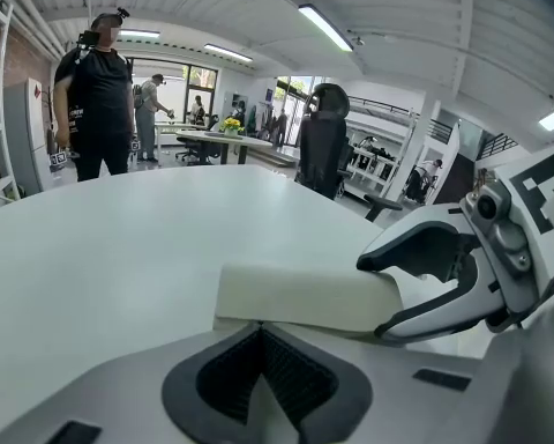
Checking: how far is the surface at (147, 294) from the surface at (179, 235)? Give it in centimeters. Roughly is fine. 9 centimeters
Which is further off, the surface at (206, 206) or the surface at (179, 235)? the surface at (206, 206)
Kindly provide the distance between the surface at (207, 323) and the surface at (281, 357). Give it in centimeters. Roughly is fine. 6 centimeters
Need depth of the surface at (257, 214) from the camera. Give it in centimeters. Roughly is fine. 28 centimeters
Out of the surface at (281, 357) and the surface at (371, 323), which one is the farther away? the surface at (371, 323)
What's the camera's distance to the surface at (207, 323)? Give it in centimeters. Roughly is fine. 11 centimeters
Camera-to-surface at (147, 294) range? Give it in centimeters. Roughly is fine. 11 centimeters
